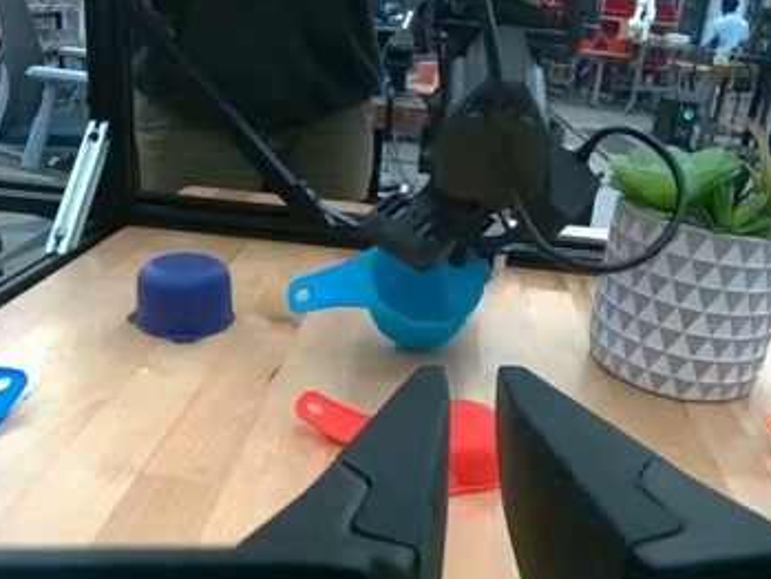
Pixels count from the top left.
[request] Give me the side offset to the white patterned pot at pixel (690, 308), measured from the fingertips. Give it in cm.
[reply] Estimate: 17.7 cm to the right.
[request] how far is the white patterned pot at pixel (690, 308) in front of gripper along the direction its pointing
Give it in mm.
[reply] Roughly 359 mm ahead of the tips.
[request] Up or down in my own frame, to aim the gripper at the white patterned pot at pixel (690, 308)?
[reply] You'd move down.
